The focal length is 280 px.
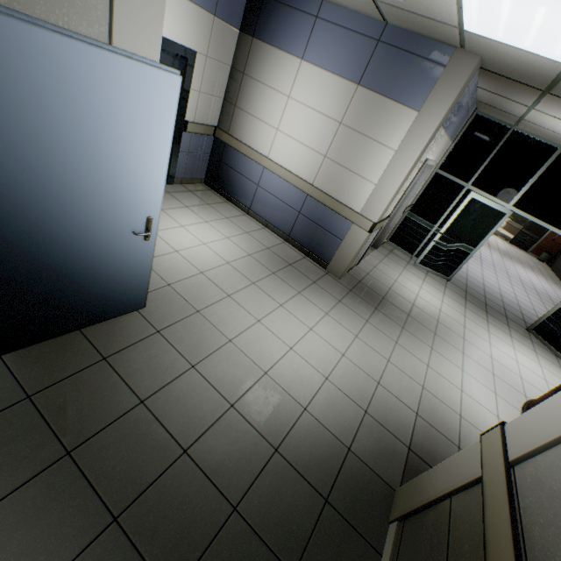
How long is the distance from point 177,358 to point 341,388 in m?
1.72

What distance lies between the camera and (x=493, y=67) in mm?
3256

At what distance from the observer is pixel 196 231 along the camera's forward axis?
171 inches

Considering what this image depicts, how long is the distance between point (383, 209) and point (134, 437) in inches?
158

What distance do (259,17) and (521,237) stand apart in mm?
18760

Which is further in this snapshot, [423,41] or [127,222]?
[423,41]

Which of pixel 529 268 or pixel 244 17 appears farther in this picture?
pixel 529 268

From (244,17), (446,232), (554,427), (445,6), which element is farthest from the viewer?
(446,232)

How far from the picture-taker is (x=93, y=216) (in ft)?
6.11

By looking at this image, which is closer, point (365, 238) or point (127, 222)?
point (127, 222)

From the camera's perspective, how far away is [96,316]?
2.43 m

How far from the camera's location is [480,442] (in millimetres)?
1812

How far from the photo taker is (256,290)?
12.4ft

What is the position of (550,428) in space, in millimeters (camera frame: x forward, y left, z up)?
(1447, -1395, -762)

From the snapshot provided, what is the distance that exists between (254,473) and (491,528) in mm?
1421

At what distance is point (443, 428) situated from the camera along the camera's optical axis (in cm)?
313

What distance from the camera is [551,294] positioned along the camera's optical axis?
10242 millimetres

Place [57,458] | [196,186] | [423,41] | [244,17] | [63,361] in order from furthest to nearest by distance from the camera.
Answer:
[196,186]
[244,17]
[423,41]
[63,361]
[57,458]

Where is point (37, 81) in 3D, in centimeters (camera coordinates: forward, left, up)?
(129, 112, 91)

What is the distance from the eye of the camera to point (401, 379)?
11.5ft

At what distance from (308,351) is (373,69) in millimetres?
3779

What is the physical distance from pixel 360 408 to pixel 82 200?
2989 mm

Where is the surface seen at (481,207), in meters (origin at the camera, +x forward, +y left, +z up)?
(6.05, -4.34, 1.58)
